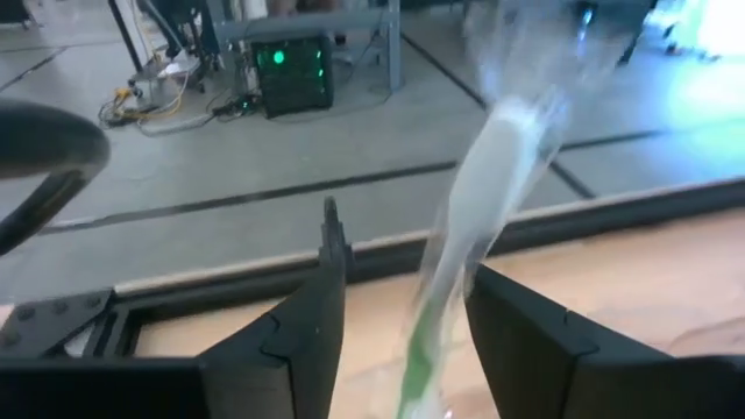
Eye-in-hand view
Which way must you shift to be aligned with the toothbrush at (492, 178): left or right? Right.
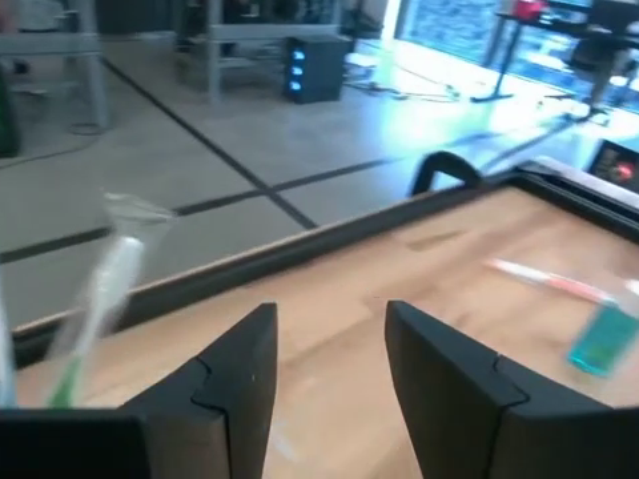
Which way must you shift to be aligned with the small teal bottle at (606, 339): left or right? Right.
